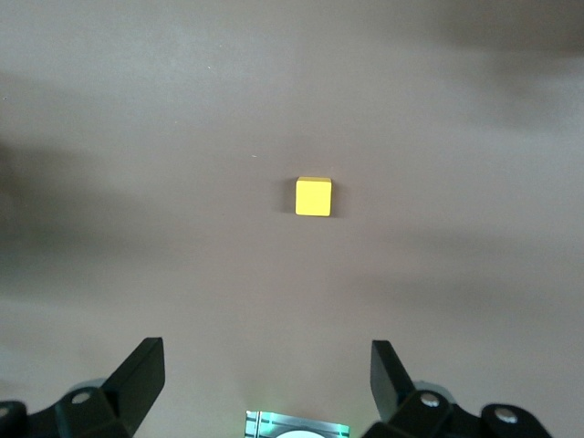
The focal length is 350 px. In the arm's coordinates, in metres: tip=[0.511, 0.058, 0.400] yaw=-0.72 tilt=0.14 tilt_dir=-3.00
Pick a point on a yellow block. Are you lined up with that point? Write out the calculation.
Yellow block: at (313, 191)
Going straight down, the gripper lands at: (307, 205)
Error right in the image ≈ 0.009 m
Error up in the image ≈ 0.021 m
Image right, in the arm's axes = (cos(yaw), sin(yaw)) = (cos(-0.72), sin(-0.72)) = (0.752, -0.659)
Image up, in the arm's axes = (-sin(yaw), cos(yaw)) = (0.659, 0.752)
Move = error right * image right + error up * image up = 0.009 * (0.752, -0.659) + 0.021 * (0.659, 0.752) = (0.021, 0.010) m
New position = tip + move = (0.511, 0.058) + (0.021, 0.010) = (0.532, 0.068) m
Distance to move = sqrt(0.021^2 + 0.010^2) = 0.023 m
Lined up (within 0.02 m)? 0.023 >= 0.02, so no
